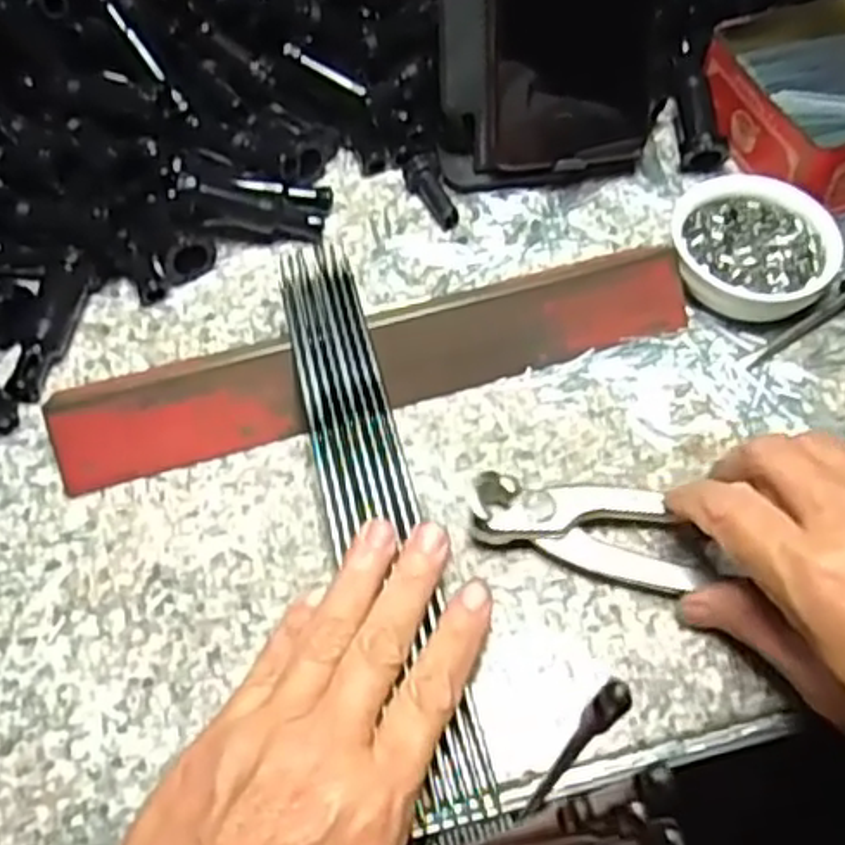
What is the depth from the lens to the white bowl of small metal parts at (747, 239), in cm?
44.2
